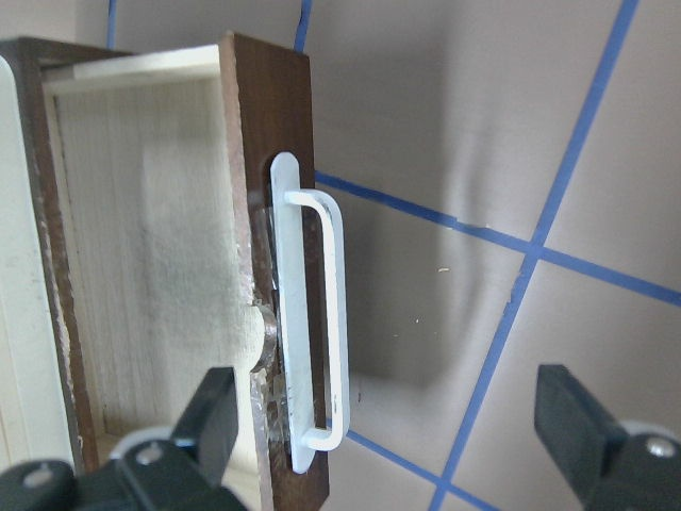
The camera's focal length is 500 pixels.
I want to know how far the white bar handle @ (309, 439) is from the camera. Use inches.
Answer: roughly 13 inches
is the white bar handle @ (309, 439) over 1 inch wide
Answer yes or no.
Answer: yes
